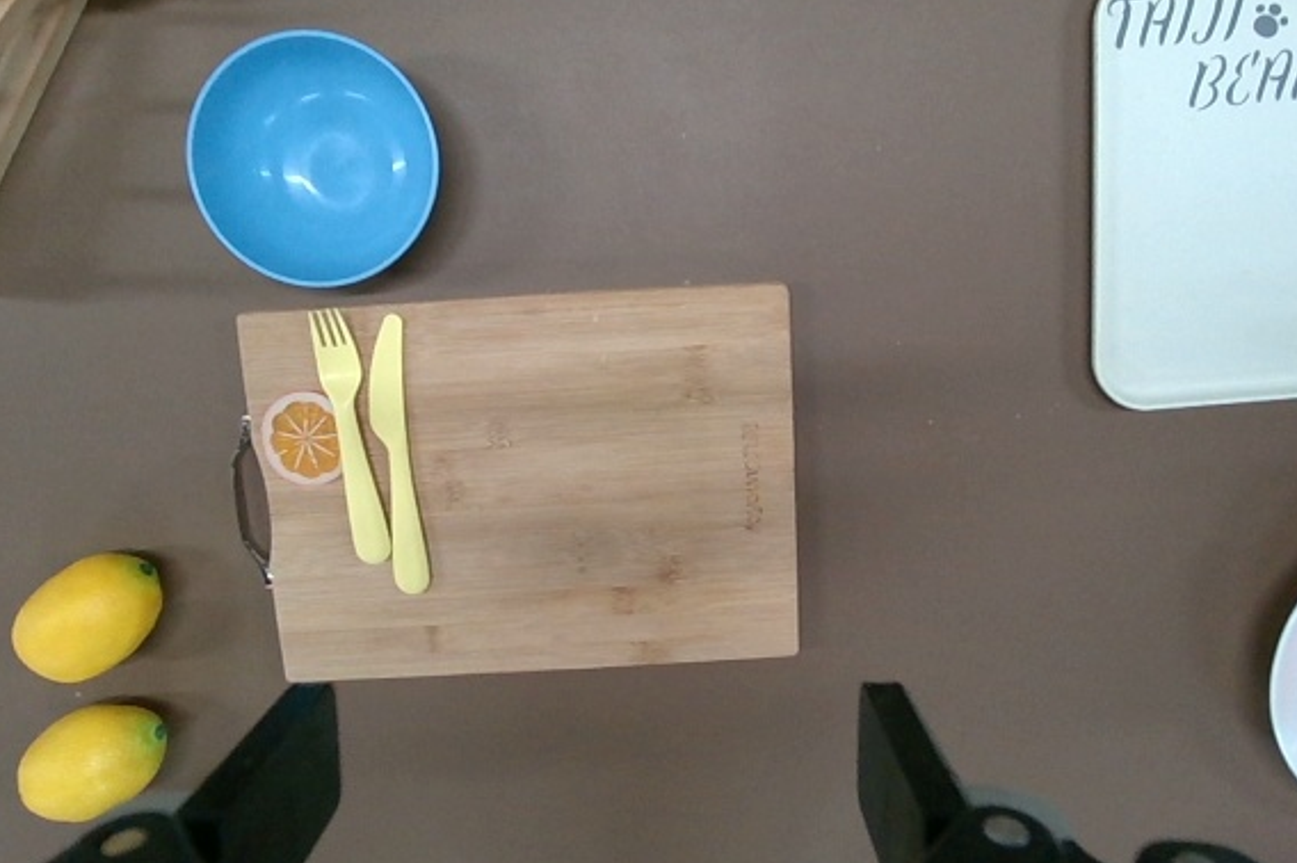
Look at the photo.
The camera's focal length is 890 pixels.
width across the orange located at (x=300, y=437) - 1.8 inches.
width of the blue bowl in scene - 5.2 inches.
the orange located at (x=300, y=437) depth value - 21.0 inches.
